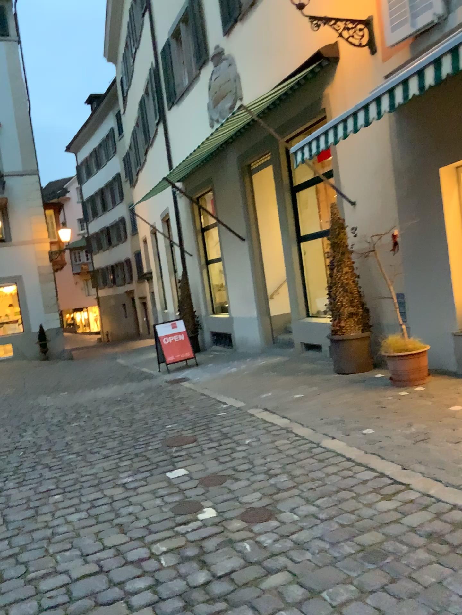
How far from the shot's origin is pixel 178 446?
4.46 metres

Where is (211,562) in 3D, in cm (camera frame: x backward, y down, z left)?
(-249, 128, 9)

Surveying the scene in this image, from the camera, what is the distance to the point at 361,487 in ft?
10.3

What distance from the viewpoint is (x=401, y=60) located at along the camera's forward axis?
3.83 m

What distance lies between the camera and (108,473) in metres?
3.95

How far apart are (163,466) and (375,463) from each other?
1.61m

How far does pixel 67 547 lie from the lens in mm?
2805

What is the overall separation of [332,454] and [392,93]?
9.01 feet

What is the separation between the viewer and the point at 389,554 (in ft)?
7.73

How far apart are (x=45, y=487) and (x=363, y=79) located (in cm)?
416

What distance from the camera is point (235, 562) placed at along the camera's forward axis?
2.47 meters

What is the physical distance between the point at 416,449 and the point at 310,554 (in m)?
1.46

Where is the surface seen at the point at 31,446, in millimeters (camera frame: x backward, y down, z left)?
(-4875, 1396, 1895)

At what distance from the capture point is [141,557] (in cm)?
261

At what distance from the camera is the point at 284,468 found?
367cm

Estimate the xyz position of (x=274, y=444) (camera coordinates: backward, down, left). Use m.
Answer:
(-4.23, 1.19, -0.37)
